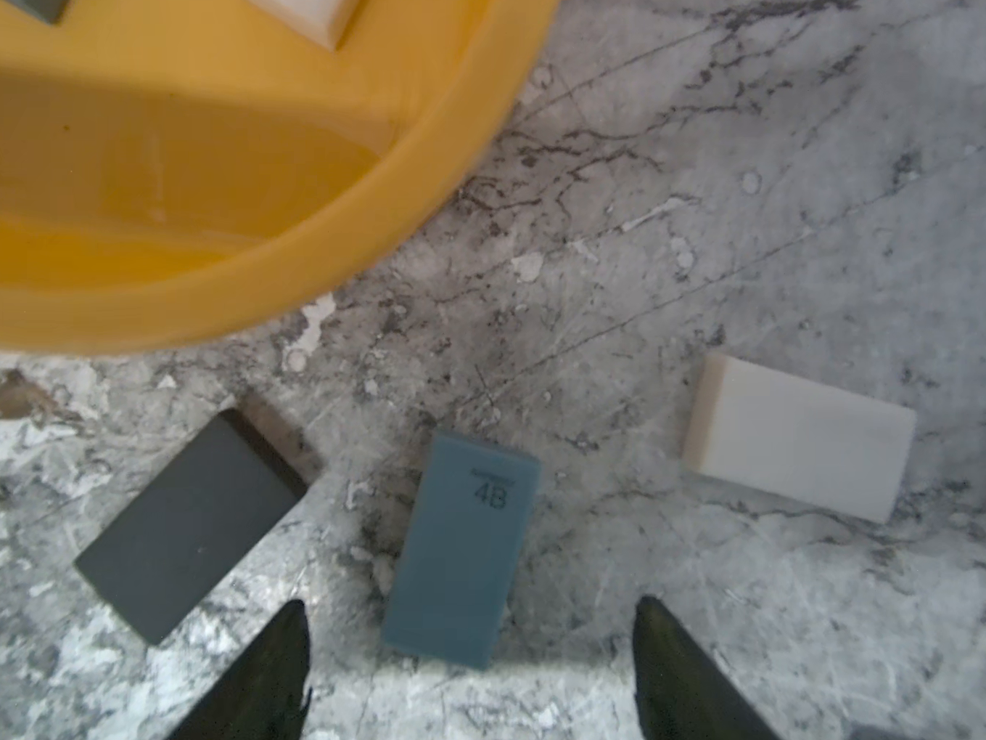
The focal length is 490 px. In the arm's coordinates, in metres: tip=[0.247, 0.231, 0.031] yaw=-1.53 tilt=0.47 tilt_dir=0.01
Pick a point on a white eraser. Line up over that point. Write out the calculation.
White eraser: pixel (793, 437)
Going straight down, the gripper lands at: (476, 599)
Gap right in the picture ~ 0.069 m
Gap up in the picture ~ 0.035 m
Picture right, in the arm's axes = (cos(yaw), sin(yaw)) = (cos(-1.53), sin(-1.53)) = (0.041, -0.999)
Picture up, in the arm's axes = (-sin(yaw), cos(yaw)) = (0.999, 0.041)
Move = gap right * picture right + gap up * picture up = 0.069 * (0.041, -0.999) + 0.035 * (0.999, 0.041) = (0.038, -0.067) m
Goal = tip + move = (0.247, 0.231) + (0.038, -0.067) = (0.285, 0.164) m
Distance to move = sqrt(0.038**2 + (-0.067)**2) = 0.077 m
Lined up already (within 0.02 m)? 0.077 >= 0.02, so no
